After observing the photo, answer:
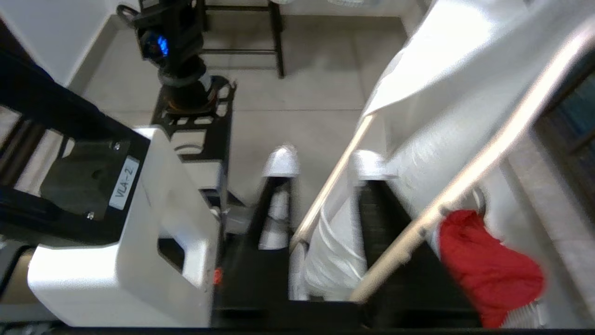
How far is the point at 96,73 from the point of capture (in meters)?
1.416

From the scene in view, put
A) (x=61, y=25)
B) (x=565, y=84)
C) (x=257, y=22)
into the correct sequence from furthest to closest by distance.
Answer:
(x=257, y=22) > (x=61, y=25) > (x=565, y=84)

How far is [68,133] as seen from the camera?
0.224 metres

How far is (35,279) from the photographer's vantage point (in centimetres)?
20.1

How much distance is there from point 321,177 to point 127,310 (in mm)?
895

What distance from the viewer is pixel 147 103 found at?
1.314 metres

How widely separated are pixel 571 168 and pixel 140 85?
1585mm

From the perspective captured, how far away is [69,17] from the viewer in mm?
1276

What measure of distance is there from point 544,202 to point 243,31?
151.5 centimetres

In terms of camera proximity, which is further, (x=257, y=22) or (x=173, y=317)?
(x=257, y=22)

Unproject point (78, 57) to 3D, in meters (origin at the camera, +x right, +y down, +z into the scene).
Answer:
(-0.983, -0.498, 1.329)

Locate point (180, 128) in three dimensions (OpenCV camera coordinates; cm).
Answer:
(-23.0, -8.1, 58.3)

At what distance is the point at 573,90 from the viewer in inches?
29.56

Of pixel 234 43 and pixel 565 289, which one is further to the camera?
pixel 234 43

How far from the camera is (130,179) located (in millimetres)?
229

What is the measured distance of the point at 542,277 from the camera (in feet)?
1.752

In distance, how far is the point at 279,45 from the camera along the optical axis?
1316mm

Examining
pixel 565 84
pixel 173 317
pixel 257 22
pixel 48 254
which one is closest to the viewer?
pixel 48 254

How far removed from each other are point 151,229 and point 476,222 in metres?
0.616

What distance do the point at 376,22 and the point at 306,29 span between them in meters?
0.410

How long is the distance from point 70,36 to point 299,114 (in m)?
1.041

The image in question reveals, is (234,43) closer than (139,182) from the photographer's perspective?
No

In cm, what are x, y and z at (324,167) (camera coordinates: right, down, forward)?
(9.1, -0.8, 113.0)
